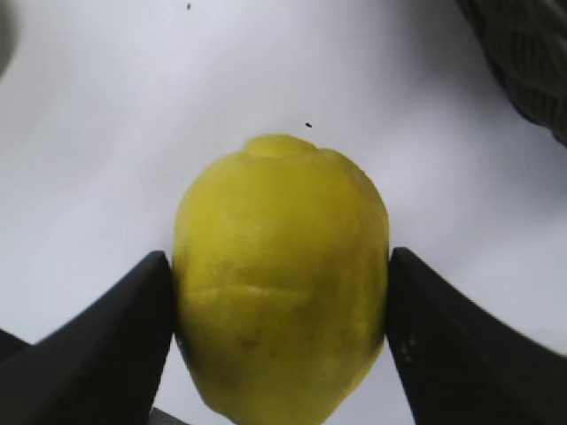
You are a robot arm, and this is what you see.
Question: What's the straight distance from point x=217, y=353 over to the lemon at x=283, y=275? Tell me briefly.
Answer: Point x=217, y=353 and the lemon at x=283, y=275 sit about 2.5 centimetres from each other.

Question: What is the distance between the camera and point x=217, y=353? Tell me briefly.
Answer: From the lens, point x=217, y=353 is about 10.1 centimetres away.

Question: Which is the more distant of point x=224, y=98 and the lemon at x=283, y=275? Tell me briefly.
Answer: As for point x=224, y=98 and the lemon at x=283, y=275, the farther away is point x=224, y=98.

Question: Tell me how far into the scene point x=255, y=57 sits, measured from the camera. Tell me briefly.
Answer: The estimated depth of point x=255, y=57 from the camera is 16.3 centimetres.

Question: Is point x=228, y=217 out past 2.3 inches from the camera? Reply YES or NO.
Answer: YES

